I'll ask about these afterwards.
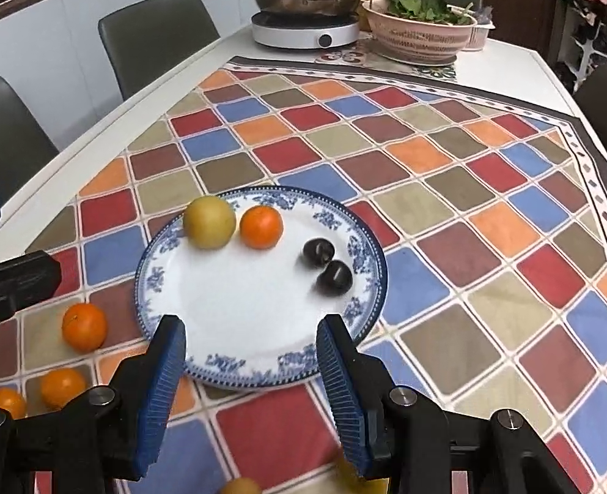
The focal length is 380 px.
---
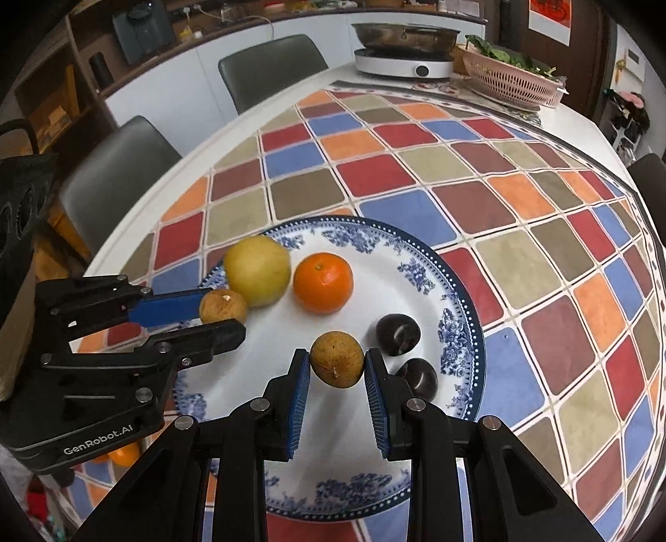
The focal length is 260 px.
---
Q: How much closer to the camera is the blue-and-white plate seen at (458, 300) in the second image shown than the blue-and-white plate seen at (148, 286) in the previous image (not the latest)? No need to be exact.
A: 150 millimeters
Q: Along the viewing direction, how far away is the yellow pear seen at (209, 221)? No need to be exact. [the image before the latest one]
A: about 323 millimeters
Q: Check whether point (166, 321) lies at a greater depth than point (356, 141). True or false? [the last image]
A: false
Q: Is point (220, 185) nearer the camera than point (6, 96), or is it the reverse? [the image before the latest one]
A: point (220, 185)
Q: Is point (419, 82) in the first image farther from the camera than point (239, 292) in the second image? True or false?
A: true
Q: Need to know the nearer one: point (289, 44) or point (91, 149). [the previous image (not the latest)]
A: point (91, 149)
